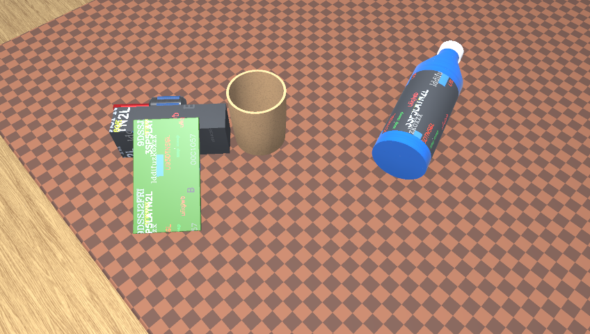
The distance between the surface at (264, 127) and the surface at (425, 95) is 18.0 centimetres.
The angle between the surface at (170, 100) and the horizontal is 6°.
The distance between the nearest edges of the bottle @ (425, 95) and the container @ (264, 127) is 10.1 centimetres.
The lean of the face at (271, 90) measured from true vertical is 1°.
